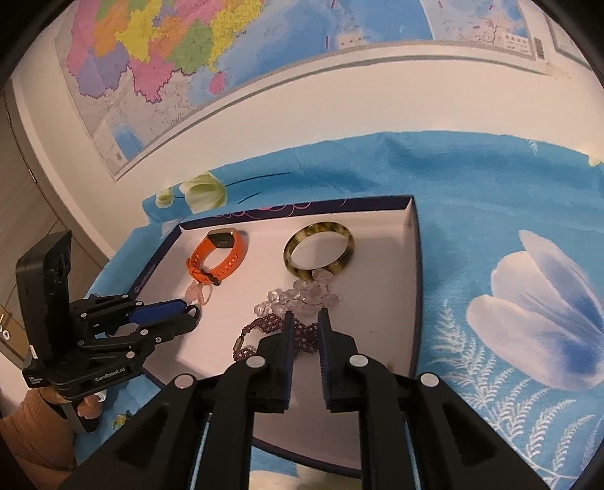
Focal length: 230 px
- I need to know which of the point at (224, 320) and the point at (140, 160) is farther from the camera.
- It would be the point at (140, 160).
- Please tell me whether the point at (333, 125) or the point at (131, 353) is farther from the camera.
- Farther: the point at (333, 125)
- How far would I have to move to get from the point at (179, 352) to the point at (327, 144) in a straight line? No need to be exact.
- Approximately 0.28 m.
